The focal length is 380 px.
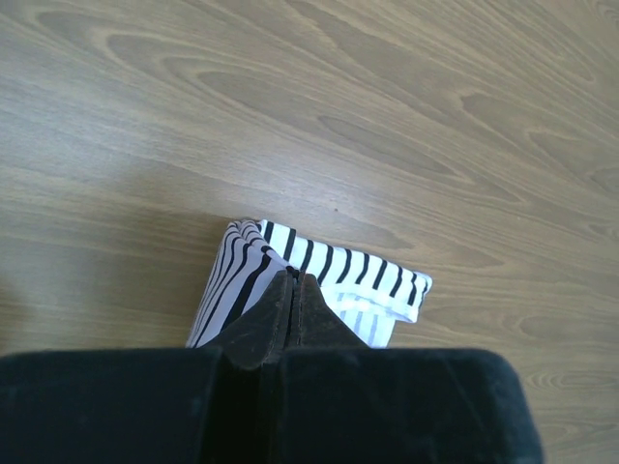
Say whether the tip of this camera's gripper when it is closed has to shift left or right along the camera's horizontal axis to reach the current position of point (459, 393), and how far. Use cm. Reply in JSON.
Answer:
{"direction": "right", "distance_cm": 1.8}

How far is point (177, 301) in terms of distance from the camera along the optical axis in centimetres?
27.4

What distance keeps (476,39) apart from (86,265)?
38.8 cm

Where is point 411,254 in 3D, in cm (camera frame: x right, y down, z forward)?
(9.5, 1.7, 36.4)

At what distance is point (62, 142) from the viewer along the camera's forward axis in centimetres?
23.1

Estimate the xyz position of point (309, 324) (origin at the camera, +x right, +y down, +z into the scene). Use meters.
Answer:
(-0.001, 0.020, 0.089)

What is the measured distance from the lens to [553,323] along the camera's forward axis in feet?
1.582

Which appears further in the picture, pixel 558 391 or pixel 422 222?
pixel 558 391

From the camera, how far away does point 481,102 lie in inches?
14.77

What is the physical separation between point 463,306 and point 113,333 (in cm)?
33.4

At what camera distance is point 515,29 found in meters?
0.382

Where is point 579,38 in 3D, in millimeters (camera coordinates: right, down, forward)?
(305, -227, 427)

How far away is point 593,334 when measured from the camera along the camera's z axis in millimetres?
528

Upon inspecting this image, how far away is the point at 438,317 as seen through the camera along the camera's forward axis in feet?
1.283

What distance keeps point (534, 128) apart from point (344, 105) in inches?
9.55

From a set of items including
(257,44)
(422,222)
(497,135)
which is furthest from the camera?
(497,135)

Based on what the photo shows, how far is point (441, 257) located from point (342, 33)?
227 mm

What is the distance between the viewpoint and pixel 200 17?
0.254m

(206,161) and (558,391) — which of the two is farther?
(558,391)

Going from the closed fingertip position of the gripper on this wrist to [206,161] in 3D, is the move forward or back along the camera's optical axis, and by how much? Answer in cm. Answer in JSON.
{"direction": "forward", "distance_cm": 12.0}

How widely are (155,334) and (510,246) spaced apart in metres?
0.374

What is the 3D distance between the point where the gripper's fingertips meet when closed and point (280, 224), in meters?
0.155

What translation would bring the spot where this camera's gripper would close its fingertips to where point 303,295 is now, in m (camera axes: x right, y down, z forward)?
(0.003, 0.001, -0.038)

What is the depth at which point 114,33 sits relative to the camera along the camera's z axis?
9.23 inches

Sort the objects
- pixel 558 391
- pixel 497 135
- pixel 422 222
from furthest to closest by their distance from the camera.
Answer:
pixel 558 391 > pixel 497 135 > pixel 422 222

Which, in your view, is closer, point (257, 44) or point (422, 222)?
point (257, 44)

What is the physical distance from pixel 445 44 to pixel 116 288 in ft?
1.132
